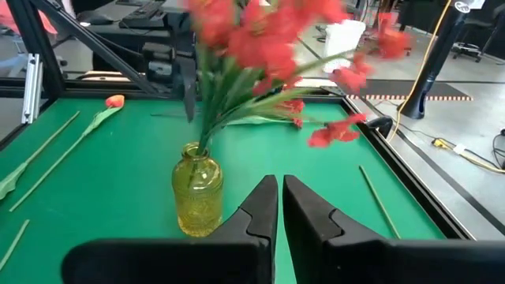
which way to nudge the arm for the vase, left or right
left
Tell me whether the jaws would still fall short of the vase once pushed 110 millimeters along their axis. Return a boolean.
True
